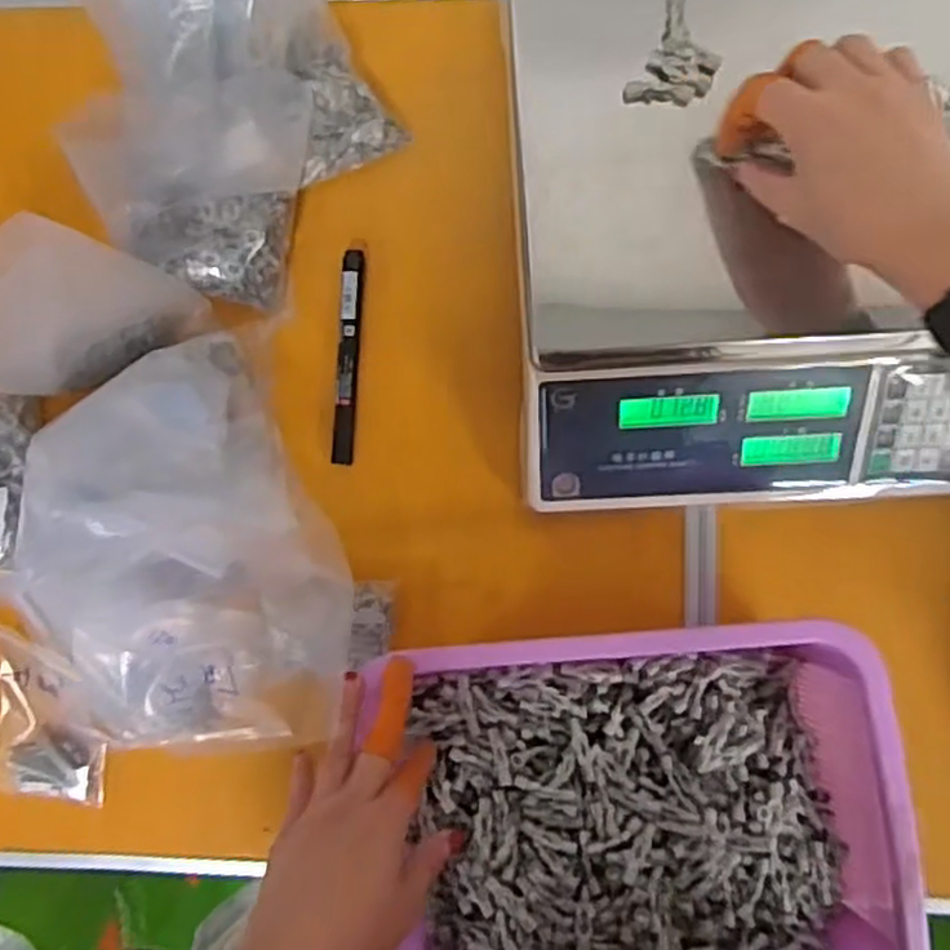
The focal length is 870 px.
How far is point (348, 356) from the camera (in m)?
0.570
